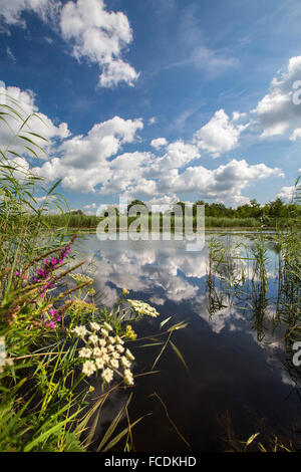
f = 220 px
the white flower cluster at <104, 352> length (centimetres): 12.0
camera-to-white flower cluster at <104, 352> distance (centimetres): 34.0
